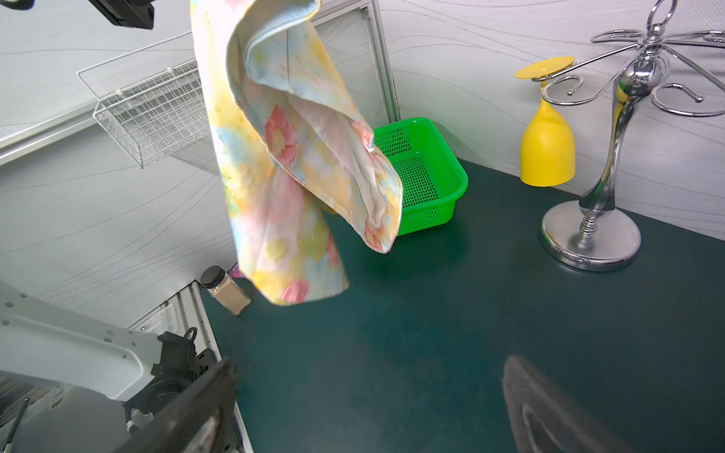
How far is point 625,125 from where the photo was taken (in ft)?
1.196

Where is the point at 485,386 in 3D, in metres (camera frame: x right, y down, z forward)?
(0.177, 0.214, 0.392)

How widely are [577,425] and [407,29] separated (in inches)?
30.76

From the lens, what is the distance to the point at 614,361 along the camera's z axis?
0.375m

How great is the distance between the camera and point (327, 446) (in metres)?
0.388

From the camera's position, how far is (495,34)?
0.520 meters

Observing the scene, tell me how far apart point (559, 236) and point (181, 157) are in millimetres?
782

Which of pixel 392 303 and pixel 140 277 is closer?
pixel 392 303

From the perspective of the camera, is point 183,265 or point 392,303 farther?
point 183,265

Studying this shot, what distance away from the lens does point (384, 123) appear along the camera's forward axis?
2.916 ft

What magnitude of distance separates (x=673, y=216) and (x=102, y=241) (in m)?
1.087

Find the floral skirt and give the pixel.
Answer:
(281, 173)

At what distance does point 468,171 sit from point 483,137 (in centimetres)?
9.0

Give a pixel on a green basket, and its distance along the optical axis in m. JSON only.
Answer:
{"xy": [423, 185], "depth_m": 0.724}

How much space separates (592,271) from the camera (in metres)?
0.465

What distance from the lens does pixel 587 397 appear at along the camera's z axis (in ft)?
1.166

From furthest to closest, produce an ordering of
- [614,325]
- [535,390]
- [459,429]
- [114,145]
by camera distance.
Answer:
[114,145], [614,325], [459,429], [535,390]

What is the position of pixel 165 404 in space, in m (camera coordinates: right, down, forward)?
(-0.265, 0.223, 0.365)

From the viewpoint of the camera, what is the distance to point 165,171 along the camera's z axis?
0.577 meters
